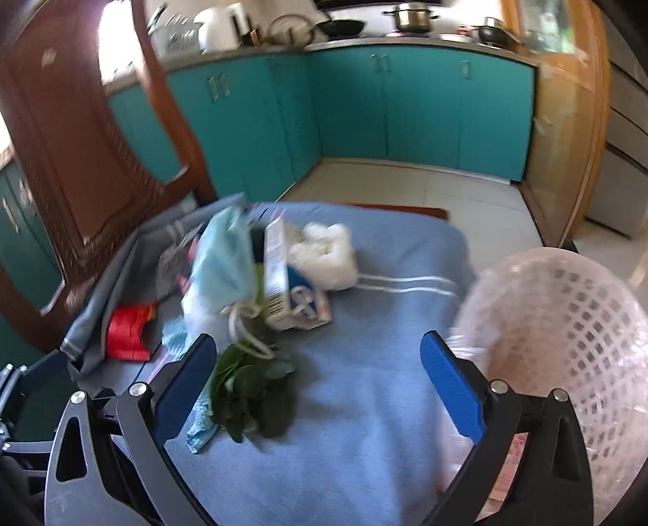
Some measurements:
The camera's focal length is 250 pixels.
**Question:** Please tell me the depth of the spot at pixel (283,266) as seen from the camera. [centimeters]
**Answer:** 23.2

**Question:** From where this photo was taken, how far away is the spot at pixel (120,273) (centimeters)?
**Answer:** 24.5

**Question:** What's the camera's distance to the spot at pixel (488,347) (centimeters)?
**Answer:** 13.1

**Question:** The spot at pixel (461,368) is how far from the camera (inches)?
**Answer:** 3.0

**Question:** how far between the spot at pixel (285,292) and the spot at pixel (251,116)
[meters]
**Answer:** 0.967

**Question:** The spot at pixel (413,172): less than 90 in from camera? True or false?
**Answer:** true

